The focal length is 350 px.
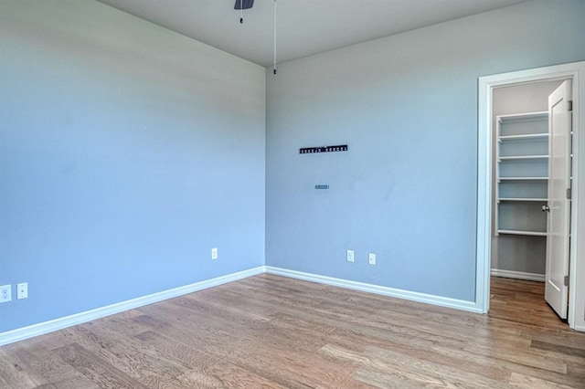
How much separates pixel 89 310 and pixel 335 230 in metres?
2.55

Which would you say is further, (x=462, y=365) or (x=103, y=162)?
(x=103, y=162)

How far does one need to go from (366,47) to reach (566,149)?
2.13m

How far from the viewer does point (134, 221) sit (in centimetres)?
325

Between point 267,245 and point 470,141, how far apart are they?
108 inches

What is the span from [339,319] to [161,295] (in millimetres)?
1791

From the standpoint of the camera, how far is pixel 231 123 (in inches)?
166

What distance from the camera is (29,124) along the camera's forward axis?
259 centimetres

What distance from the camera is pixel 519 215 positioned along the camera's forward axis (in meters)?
4.53

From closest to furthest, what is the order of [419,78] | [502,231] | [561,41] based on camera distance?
[561,41], [419,78], [502,231]

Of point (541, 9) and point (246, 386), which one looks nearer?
point (246, 386)

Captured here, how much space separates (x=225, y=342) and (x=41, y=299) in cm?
148

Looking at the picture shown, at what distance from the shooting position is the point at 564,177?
2922mm

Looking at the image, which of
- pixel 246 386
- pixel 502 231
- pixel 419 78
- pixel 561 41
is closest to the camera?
pixel 246 386

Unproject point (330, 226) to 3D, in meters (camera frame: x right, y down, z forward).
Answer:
(0.45, 0.37, 4.09)

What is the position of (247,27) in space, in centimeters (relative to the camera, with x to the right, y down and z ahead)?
(-45, -167, 346)

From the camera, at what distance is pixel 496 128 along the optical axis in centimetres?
454

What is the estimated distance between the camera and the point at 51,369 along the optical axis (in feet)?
7.04

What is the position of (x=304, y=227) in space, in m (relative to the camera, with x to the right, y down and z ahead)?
(0.15, 0.42, 4.31)

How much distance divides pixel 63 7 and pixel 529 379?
417cm

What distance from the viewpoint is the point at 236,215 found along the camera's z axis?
14.0ft

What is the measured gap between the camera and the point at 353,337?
261cm

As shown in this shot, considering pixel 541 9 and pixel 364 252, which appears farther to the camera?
pixel 364 252
